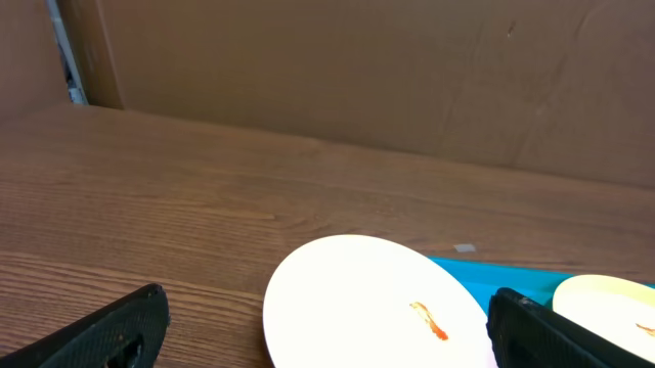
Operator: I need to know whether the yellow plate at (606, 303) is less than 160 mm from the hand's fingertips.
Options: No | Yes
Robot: No
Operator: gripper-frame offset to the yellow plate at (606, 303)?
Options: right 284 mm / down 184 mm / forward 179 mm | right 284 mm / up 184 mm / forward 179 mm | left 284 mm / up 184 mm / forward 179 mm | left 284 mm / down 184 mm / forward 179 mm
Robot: right 284 mm / down 184 mm / forward 179 mm
